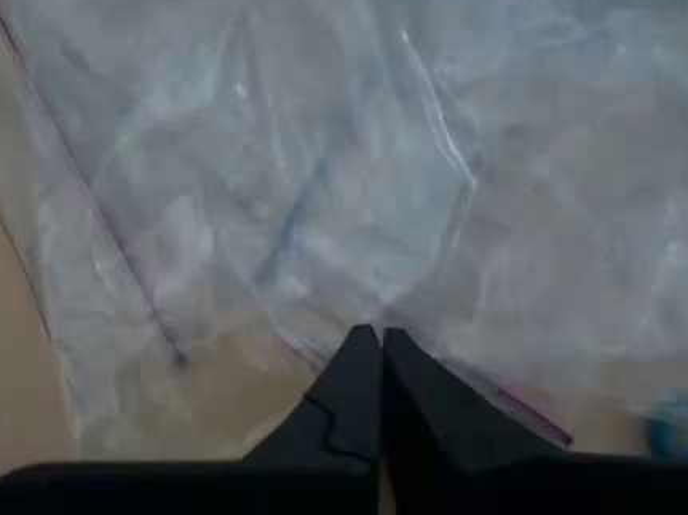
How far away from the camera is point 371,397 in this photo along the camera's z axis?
0.245 feet

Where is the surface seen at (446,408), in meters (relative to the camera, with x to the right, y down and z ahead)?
(0.014, 0.020, 0.070)

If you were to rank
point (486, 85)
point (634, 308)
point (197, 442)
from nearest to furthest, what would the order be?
point (197, 442) < point (634, 308) < point (486, 85)

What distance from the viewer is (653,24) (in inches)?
6.31

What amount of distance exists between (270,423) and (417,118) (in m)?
0.085

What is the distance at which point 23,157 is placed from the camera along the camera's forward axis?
11.8 centimetres

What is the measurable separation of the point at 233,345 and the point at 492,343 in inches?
2.21

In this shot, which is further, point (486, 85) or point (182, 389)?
point (486, 85)

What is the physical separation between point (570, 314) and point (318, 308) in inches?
2.29

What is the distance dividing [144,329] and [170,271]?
0.014 meters

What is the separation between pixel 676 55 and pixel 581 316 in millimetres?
93

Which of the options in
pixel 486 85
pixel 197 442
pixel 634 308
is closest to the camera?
pixel 197 442

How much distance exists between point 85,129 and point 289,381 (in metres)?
0.078

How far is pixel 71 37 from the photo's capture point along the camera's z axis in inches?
5.23

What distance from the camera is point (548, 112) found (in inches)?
5.65

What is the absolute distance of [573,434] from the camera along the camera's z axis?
109 millimetres

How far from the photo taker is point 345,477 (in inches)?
1.45

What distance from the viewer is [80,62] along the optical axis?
0.130 m

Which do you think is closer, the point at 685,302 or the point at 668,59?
the point at 685,302

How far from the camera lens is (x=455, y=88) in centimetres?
14.3

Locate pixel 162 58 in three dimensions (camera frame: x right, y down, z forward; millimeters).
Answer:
(-48, -52, 135)

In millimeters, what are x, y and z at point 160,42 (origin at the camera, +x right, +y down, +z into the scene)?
(-49, -57, 136)

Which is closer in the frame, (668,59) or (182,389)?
(182,389)
